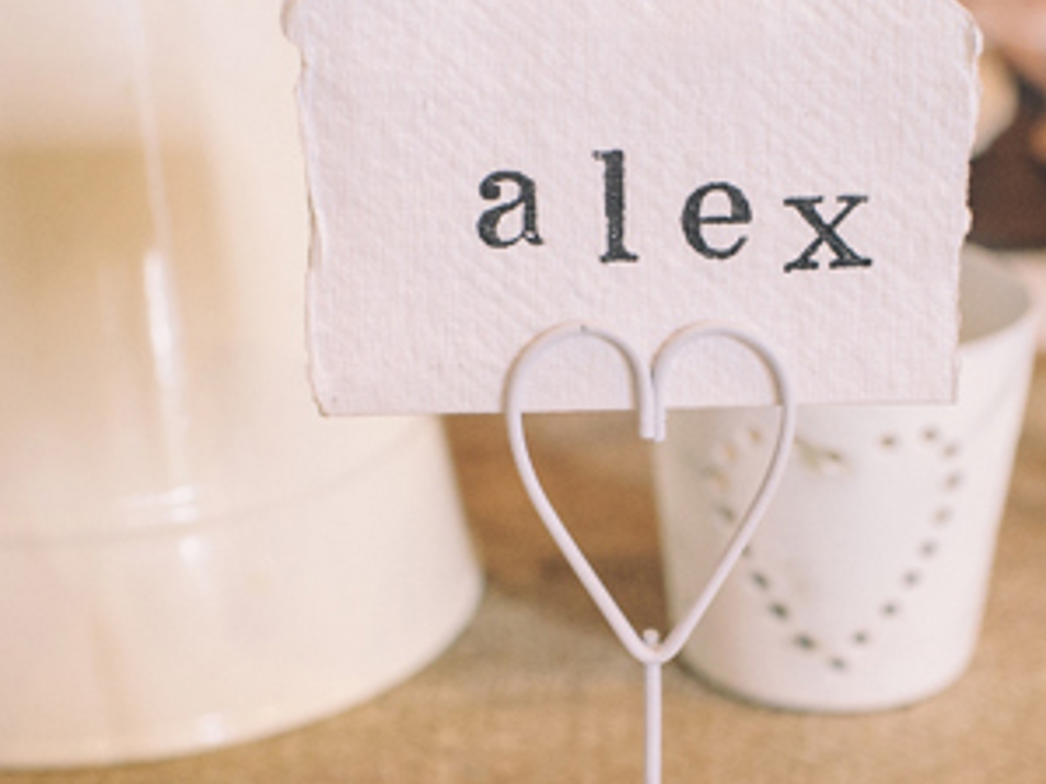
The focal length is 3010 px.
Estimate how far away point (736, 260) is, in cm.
38.3
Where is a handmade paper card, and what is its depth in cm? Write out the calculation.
Location: (634, 180)
Endpoints: (313, 187), (963, 166)
Apparent span = sqrt((963 - 313)^2 + (187 - 166)^2) = 650 px
Physical span ≈ 8.2 cm
Depth = focal length * physical span / apparent span = 3010 * 8.2 / 650 = 38.0 cm
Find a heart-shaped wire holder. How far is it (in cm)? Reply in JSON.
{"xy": [575, 554], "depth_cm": 38.1}
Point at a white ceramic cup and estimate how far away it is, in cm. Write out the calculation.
Location: (855, 526)
Endpoints: (711, 680), (1037, 316)
Apparent span = sqrt((1037 - 711)^2 + (680 - 316)^2) = 489 px
Physical span ≈ 7.9 cm
Depth = focal length * physical span / apparent span = 3010 * 7.9 / 489 = 48.6 cm
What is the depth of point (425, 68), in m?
0.37
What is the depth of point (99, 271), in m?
0.45
